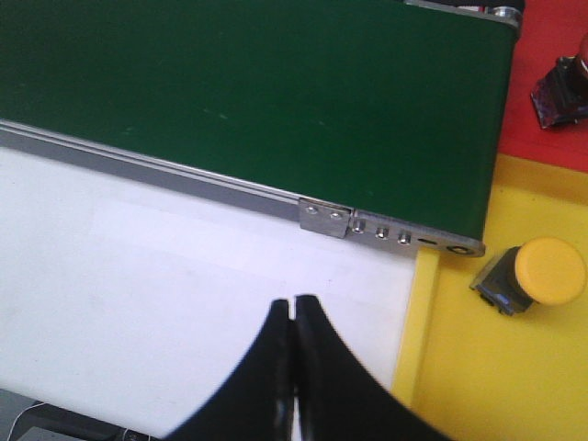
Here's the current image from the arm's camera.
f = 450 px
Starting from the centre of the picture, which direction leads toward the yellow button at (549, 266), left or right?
right
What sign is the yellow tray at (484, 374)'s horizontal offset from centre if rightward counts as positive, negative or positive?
positive
